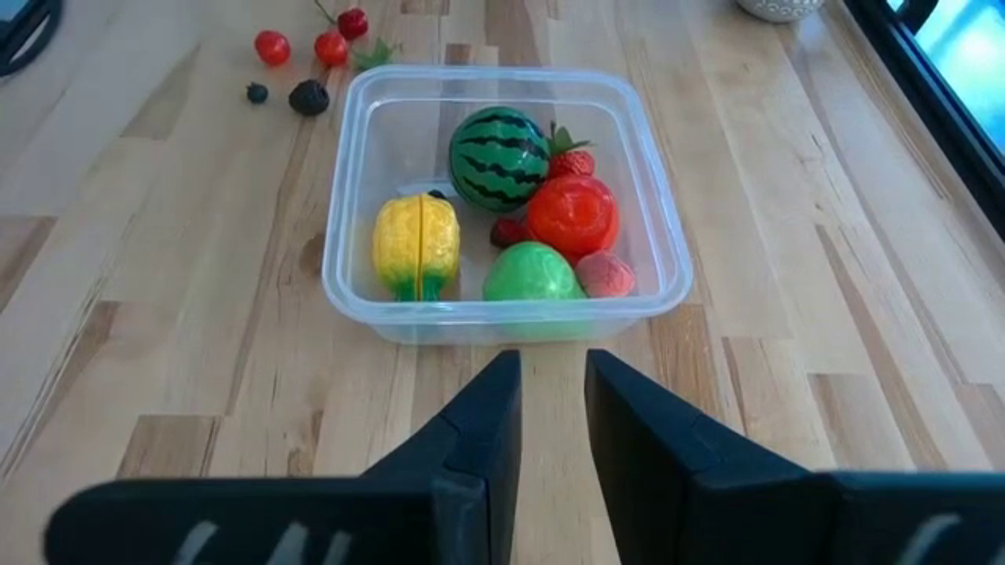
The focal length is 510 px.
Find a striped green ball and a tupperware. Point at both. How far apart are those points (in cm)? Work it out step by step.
Striped green ball: pixel (497, 142), depth ≈ 29.7 cm
Tupperware: pixel (410, 102), depth ≈ 31.5 cm
Offset in the image plane ≈ 6.1 cm
Depth offset = 31.5 - 29.7 = 1.8 cm
Distance = √(offset in the image plane² + depth offset²) = √(6.1² + 1.8²) = 6.4 cm
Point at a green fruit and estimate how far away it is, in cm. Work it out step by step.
Pixel: (531, 275)
Edges: (488, 272), (571, 270)
Size in pixels = √((571 - 488)² + (272 - 270)²) = 83 px
Physical size ≈ 4.3 cm
Distance = focal length × physical size / size in pixels = 510 × 4.3 / 83 = 26.4 cm
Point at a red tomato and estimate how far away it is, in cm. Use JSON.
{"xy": [270, 41], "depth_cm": 38.3}
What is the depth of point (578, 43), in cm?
46.2
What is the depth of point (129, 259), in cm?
29.8
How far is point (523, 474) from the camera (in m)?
0.254
